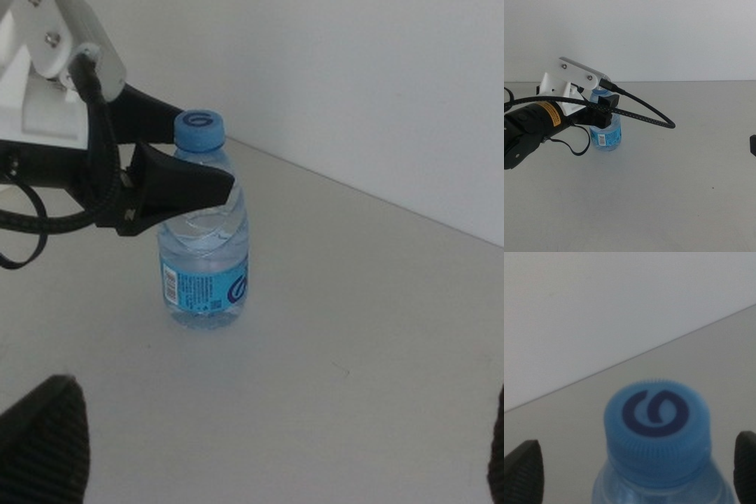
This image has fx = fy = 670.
**How far away along the pointing direction is the label seen at (202,287) from the gripper fingertips? Use a full sentence.**
For the fingertips to be even with the label seen at (202,287), the arm must advance 329 mm.

**How far left/right must the TCP travel to sit in line with the label seen at (202,287)? Use a full sentence.**
I need to move sideways to line up with the label seen at (202,287), and the move is 45 mm left.

